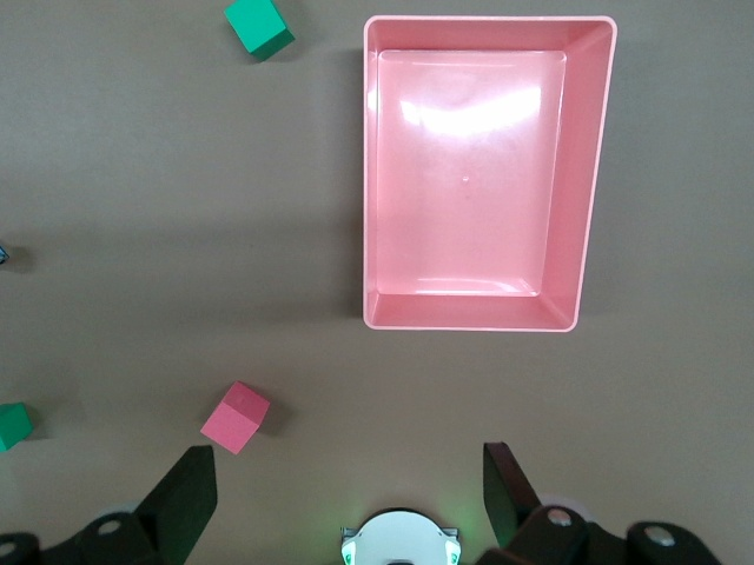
sideways offset the bin at (x=589, y=178) vs gripper
Use centimetres. Digits only. Count right as positive.
23.6
How far ahead of the fingertips, along the approach axis, is the bin at (x=589, y=178)? Use centimetres. Digits only.
33.0
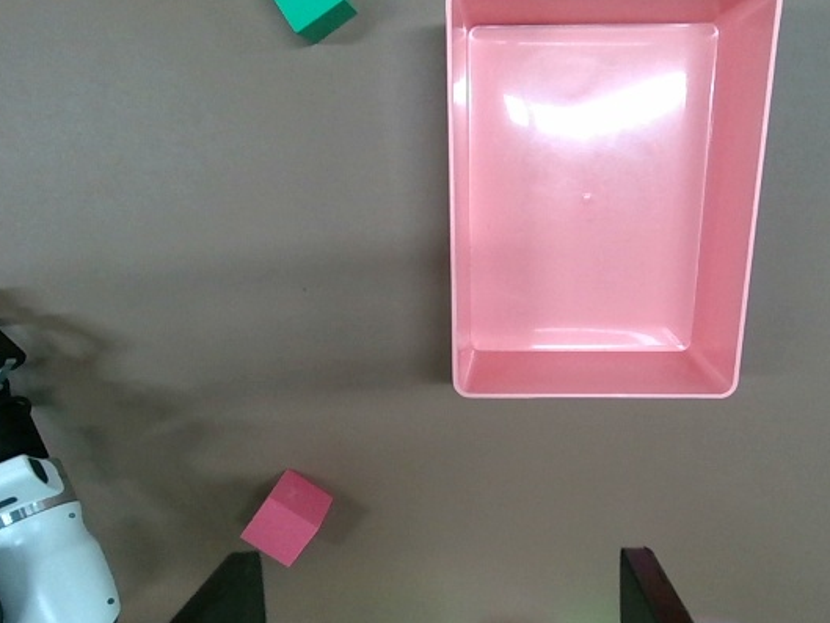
sideways offset the bin at (x=755, y=192) vs gripper
Use centimetres. Digits only. Positive means right.
22.7
How far ahead of the fingertips, along the approach axis, is the bin at (x=755, y=192)? Use centimetres. Digits only.
32.3
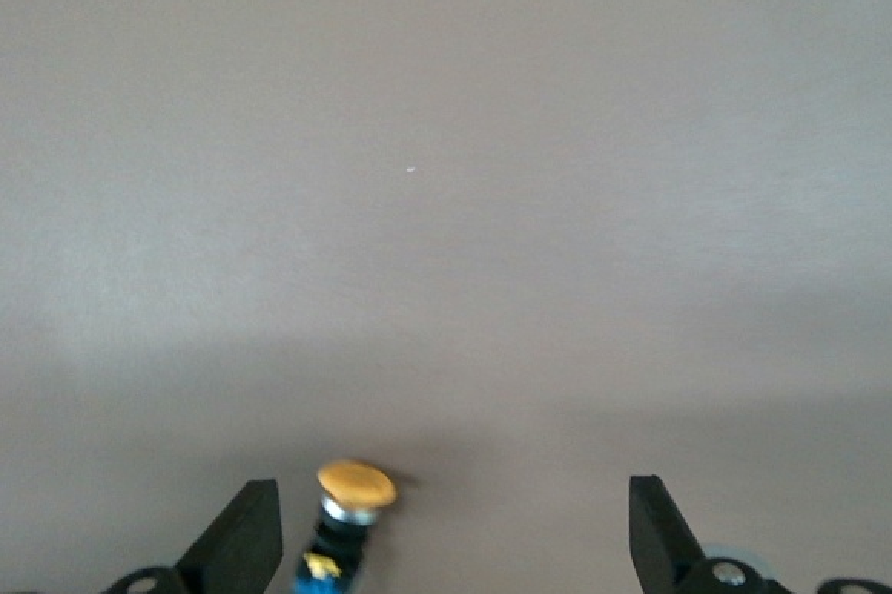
sideways offset the button at (x=340, y=542) vs gripper
Use centimetres. Digits only. Count right as positive.
-6.8
How far ahead of the fingertips, along the approach axis, is the button at (x=340, y=542)? Use centimetres. Digits only.
13.3
